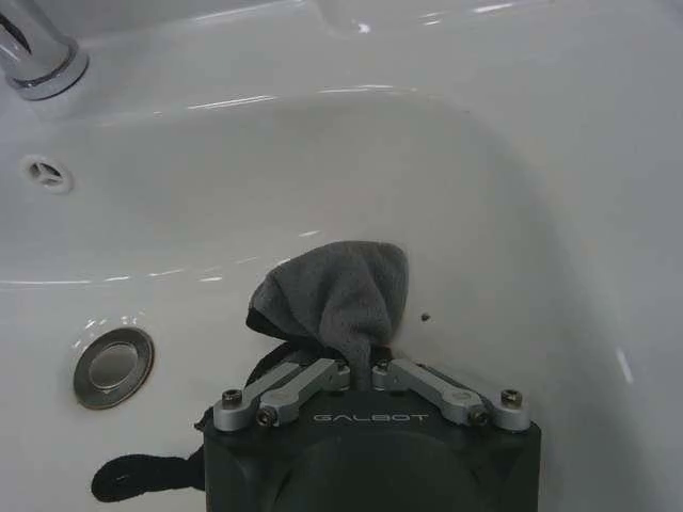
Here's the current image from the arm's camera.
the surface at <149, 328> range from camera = 297 mm
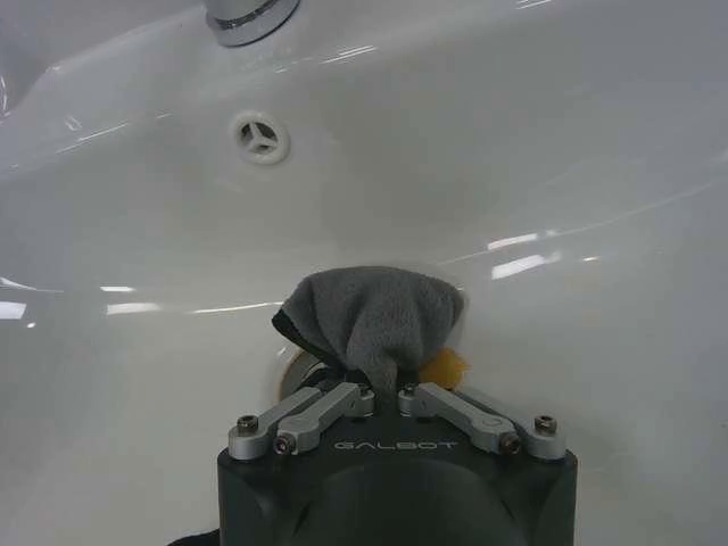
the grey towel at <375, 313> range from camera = 184 mm
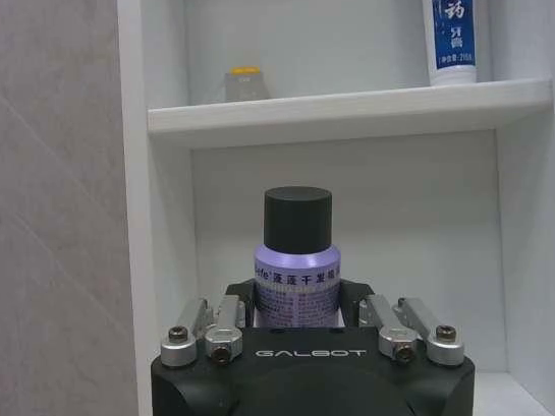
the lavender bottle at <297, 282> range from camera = 180 mm
